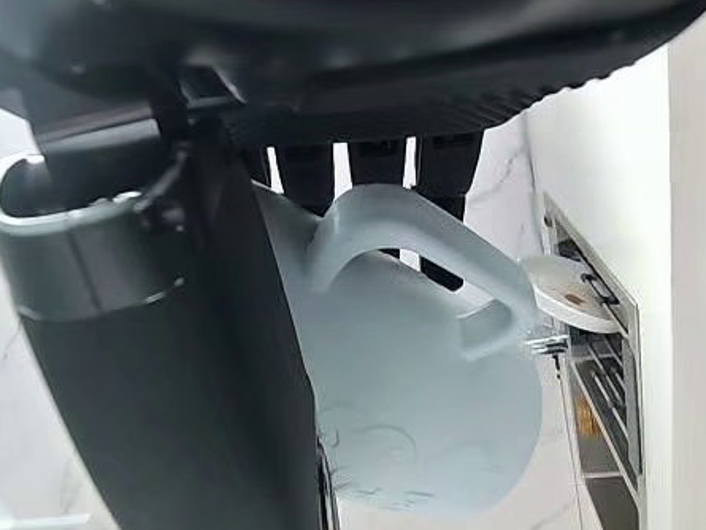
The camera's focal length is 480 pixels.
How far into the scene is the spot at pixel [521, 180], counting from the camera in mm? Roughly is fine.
939
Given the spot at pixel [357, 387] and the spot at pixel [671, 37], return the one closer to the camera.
spot at pixel [671, 37]
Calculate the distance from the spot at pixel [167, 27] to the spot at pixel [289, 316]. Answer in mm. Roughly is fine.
48
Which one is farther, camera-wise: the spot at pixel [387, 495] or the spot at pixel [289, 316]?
spot at pixel [387, 495]
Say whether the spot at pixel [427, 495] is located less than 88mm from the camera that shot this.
no
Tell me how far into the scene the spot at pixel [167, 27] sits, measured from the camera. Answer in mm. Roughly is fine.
49
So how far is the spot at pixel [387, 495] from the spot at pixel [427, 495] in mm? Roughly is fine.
13
